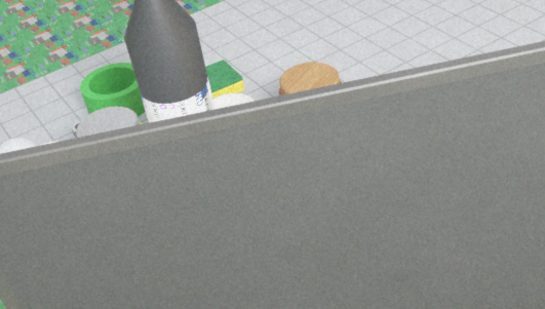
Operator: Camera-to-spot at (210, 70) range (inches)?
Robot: Somewhere near 48.2 inches.
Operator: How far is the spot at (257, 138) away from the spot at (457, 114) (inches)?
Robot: Approximately 4.4 inches.
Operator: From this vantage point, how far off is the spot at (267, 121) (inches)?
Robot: The spot at (267, 121) sits about 15.5 inches away.
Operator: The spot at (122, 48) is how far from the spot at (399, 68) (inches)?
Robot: My estimate is 19.8 inches.
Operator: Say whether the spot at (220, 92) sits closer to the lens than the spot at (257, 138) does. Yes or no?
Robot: No.
